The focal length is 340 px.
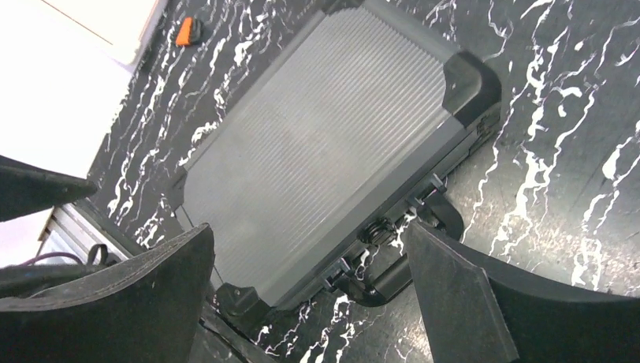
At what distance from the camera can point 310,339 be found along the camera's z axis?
39.1cm

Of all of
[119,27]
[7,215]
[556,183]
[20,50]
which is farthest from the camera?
[119,27]

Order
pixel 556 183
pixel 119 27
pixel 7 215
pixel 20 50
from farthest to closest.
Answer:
pixel 119 27, pixel 20 50, pixel 556 183, pixel 7 215

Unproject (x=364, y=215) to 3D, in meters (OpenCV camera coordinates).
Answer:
(0.039, 0.030, 0.300)

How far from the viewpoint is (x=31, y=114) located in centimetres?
59.1

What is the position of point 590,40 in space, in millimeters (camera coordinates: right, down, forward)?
(263, -137, 333)

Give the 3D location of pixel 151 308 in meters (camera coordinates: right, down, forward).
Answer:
(-0.045, 0.034, 0.090)

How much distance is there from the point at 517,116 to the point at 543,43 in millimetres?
81

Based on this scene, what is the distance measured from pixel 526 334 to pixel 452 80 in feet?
0.83

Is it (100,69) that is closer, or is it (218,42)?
(218,42)

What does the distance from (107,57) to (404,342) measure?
71.8 cm

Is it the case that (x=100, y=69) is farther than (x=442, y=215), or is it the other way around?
(x=100, y=69)

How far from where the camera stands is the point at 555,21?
1.150 feet

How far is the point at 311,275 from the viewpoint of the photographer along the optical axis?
32.6 cm

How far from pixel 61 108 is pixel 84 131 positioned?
60 mm

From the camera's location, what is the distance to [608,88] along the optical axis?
1.041ft

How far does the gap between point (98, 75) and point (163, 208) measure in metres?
0.33

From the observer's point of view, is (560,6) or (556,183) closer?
(556,183)

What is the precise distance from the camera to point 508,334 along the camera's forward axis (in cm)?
7.2

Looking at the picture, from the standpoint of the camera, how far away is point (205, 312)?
47.0cm

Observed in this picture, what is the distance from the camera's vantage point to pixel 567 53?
33.9cm

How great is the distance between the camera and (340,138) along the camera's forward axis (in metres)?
0.32

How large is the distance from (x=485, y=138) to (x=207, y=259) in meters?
0.30
